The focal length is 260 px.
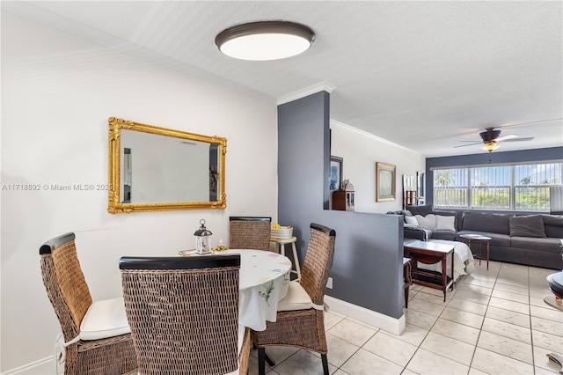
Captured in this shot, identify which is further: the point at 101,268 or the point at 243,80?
the point at 243,80

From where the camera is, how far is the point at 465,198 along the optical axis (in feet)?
23.8

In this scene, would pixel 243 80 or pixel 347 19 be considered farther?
pixel 243 80

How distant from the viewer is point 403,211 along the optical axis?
5.83m

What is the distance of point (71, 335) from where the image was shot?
135 cm

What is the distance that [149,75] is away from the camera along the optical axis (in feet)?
7.38

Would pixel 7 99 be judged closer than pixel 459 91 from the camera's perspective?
Yes

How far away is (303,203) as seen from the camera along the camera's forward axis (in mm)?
3082

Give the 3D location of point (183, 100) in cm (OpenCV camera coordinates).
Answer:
(-93, -82, 247)

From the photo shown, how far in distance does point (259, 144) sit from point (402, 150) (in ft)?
15.7

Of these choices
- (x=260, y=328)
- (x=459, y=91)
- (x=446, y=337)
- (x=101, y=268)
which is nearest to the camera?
(x=260, y=328)

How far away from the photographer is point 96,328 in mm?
1433

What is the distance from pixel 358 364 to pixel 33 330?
2.29m

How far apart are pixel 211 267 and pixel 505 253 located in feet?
19.5

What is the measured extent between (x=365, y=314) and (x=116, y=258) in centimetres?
234

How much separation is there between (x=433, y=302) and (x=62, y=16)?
436cm

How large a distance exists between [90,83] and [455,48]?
9.27 feet

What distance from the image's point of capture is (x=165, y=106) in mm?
2346

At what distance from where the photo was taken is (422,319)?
8.81 feet

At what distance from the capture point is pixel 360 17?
170 cm

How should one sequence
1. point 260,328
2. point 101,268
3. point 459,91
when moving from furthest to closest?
point 459,91
point 101,268
point 260,328

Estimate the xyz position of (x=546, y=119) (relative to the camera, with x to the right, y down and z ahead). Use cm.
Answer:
(400, -103, 394)

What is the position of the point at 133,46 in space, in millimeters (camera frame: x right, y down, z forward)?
(-1190, -1133, 2094)
